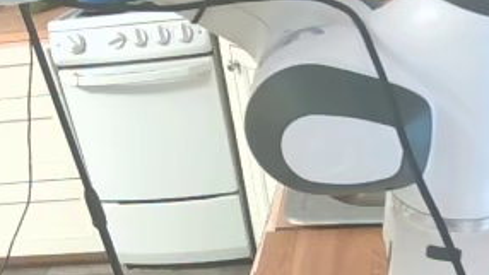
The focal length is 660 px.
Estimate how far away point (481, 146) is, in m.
0.378
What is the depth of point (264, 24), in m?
0.465
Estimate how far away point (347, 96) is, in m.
0.359
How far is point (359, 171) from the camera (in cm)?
37.9
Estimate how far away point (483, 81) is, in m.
0.358
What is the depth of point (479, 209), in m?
0.405
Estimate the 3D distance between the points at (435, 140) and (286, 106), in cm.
8.8
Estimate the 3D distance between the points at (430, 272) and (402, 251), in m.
0.022
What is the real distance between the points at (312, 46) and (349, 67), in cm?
2.7
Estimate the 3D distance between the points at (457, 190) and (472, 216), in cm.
2.0
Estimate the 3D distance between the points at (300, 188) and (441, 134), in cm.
8.9
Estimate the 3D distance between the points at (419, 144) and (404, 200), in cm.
6.3
